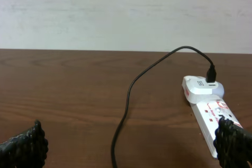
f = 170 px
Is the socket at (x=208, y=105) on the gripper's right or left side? The answer is right.
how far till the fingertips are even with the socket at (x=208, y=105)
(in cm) That'd be 19.6cm.
